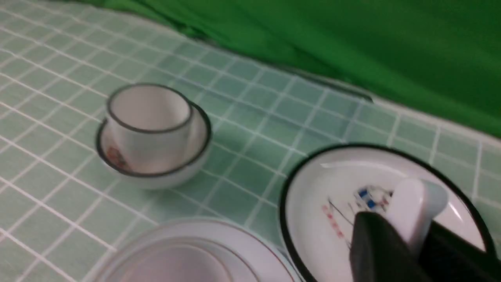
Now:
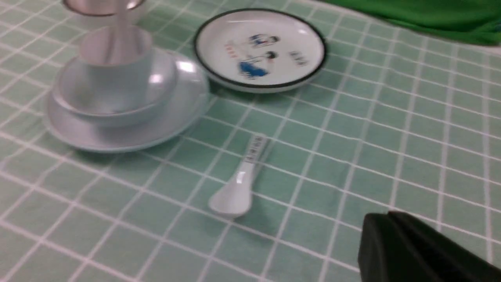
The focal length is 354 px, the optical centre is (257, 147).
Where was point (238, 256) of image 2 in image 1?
out of view
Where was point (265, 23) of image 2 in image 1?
[376, 168]
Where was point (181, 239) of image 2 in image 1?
out of view
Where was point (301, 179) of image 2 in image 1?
out of view
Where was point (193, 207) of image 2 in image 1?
out of view
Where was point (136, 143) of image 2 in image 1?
out of view
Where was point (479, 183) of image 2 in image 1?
out of view
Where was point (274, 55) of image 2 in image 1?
hidden
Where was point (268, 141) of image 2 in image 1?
out of view
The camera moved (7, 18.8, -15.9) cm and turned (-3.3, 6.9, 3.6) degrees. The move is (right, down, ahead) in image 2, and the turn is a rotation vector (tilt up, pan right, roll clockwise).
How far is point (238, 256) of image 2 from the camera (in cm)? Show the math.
Same point in image 1: out of view, so can't triangulate
Estimated depth ≈ 32.1 cm
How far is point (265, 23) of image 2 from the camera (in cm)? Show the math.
Same point in image 1: (376, 168)
Lens distortion: small
With the camera's turn undone = (376, 168) rotated by (3.3, -6.9, -3.6) degrees = (330, 141)
Disparity in y = 141 − 23 = 118 px
Pixels from centre = 141 − 147 = -6 px
Depth = (focal length × move down − pixels from centre × move ahead) ÷ disparity = (354 × 18.8 − (-6) × (-15.9)) ÷ 118 = (6655.2 − 95.4) ÷ 118 = 6559.8 ÷ 118 = 55.6 cm
